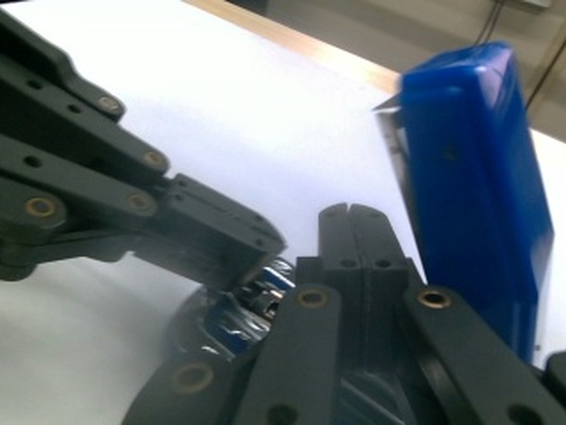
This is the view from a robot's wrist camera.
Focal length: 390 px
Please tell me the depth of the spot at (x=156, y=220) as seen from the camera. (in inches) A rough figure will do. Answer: 4 inches
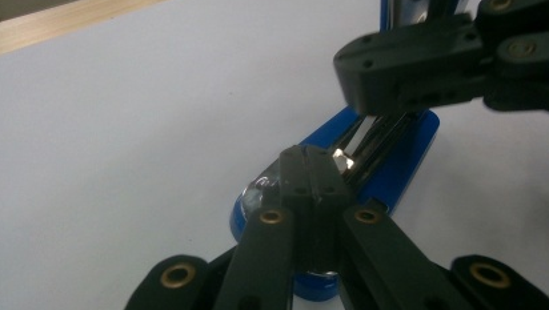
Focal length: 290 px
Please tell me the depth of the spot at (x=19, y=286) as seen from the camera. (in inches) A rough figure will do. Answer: 4 inches
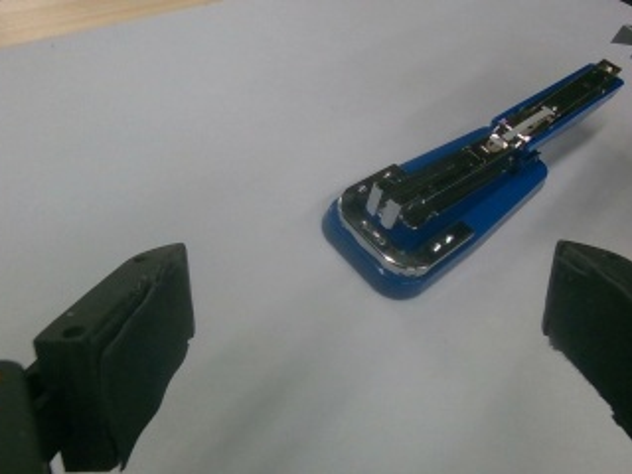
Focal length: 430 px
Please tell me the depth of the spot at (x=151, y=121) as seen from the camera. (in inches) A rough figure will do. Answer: 9 inches
